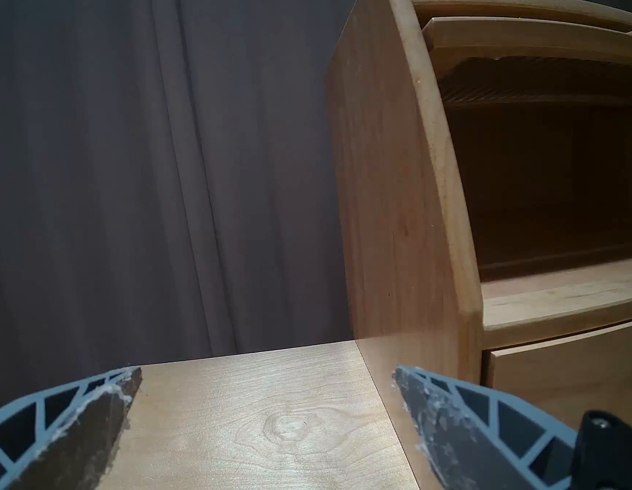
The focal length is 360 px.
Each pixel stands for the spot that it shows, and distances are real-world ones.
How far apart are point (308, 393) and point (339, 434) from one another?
0.082m

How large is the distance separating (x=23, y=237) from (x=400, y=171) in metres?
1.243

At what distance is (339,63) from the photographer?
0.381 metres

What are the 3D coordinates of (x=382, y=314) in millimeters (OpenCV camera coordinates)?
(65, 66, 344)

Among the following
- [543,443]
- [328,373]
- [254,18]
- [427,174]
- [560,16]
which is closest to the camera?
[543,443]

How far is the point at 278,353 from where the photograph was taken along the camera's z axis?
523mm

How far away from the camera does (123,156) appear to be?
986mm

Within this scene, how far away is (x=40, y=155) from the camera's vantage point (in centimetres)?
95.9

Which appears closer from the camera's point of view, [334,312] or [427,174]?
[427,174]

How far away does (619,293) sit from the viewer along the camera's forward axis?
8.11 inches

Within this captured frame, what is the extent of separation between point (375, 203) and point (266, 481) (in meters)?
0.269

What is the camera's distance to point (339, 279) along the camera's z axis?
109.7 cm

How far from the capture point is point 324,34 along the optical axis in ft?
3.312

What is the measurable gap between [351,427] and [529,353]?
8.91 inches

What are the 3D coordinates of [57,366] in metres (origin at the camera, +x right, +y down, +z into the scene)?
(-0.893, 0.413, 1.054)

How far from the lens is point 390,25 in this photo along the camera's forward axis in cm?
21.8

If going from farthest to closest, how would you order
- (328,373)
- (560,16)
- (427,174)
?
(328,373) > (560,16) > (427,174)

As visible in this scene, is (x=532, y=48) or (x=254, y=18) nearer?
(x=532, y=48)

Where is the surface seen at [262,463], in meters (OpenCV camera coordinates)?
(-0.049, 0.210, 0.313)

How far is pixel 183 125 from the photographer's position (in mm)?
990

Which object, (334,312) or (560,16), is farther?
(334,312)

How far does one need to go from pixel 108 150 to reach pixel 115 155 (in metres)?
0.027

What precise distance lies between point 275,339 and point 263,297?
146 millimetres
